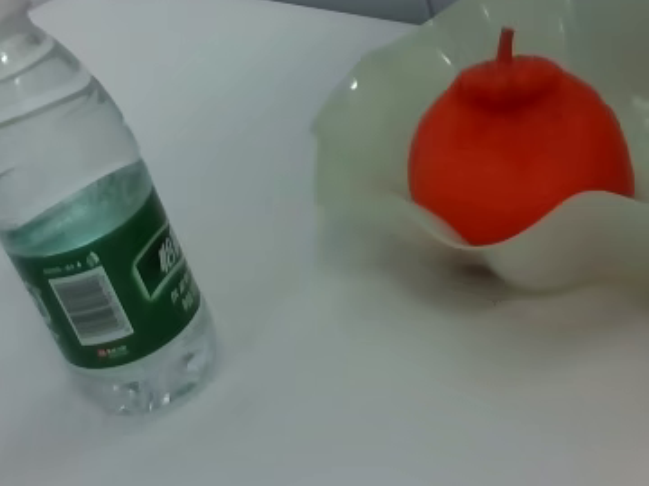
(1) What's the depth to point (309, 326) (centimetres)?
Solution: ~44.4 centimetres.
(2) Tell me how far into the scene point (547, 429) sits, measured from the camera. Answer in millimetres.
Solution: ~361 millimetres.
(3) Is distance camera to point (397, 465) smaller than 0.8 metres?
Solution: Yes.
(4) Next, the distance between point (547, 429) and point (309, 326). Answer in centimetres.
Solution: ~11.8 centimetres.
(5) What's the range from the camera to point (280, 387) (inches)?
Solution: ~16.4 inches.
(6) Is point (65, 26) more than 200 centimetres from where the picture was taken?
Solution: No.
